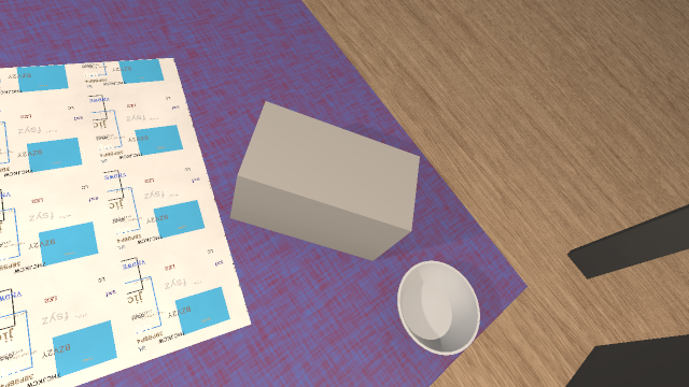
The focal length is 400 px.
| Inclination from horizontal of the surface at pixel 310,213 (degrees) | 90° |
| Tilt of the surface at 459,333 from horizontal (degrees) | 59° |
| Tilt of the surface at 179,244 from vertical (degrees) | 90° |
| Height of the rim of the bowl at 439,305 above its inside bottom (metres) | 0.024 m |
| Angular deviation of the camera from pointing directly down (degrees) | 32° |
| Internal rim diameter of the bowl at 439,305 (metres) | 0.081 m |
